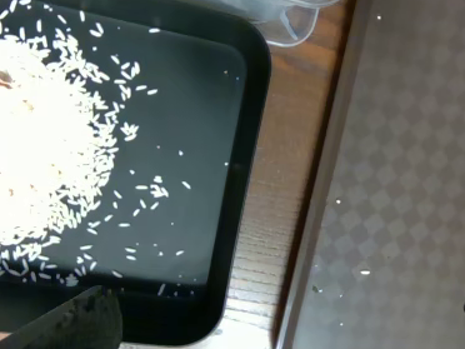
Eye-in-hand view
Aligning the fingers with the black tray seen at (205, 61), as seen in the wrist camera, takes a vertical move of 0.02 m up.
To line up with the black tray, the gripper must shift left.
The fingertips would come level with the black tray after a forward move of 0.18 m.
